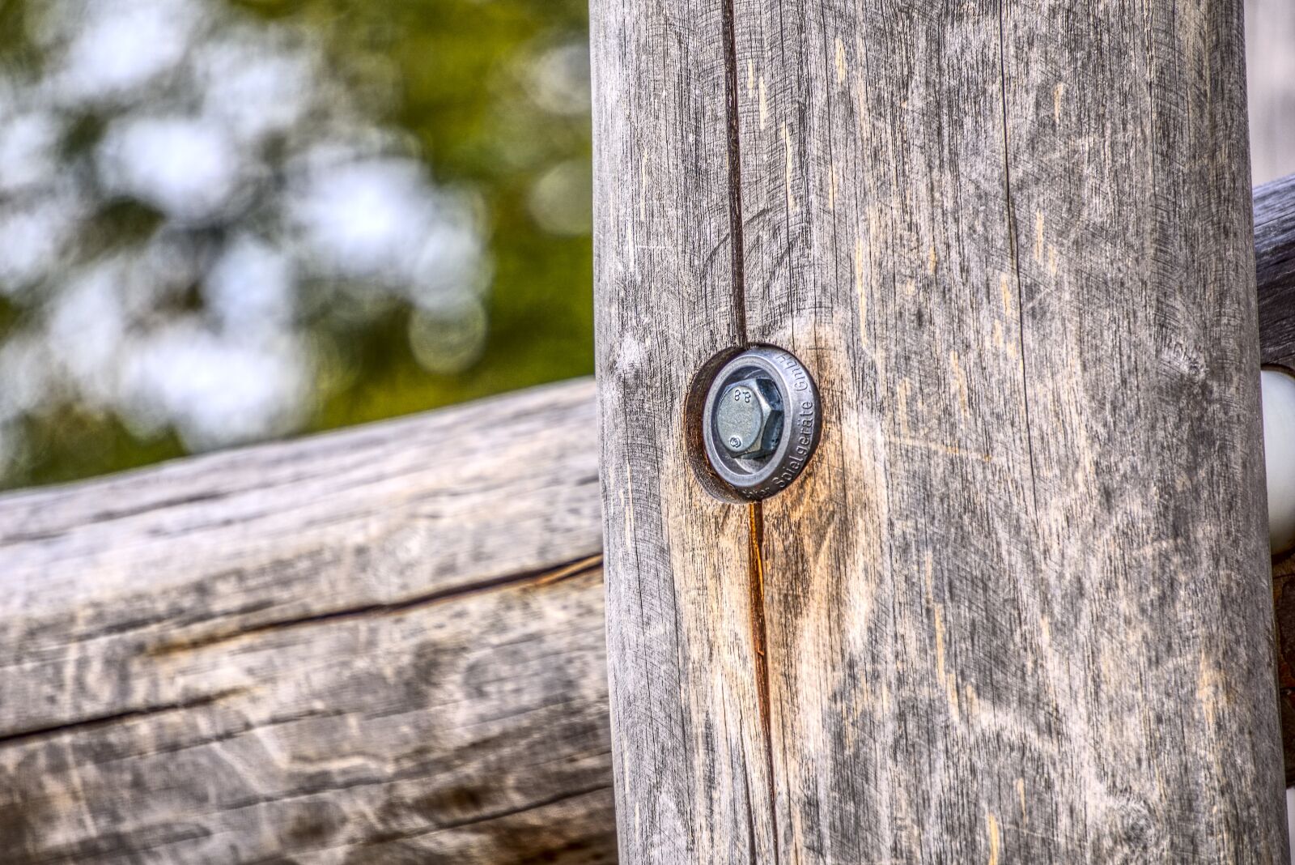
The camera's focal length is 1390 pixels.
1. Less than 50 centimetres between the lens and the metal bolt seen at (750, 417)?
yes
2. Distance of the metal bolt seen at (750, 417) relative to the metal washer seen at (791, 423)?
1.3 centimetres
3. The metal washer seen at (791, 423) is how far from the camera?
39.4 centimetres
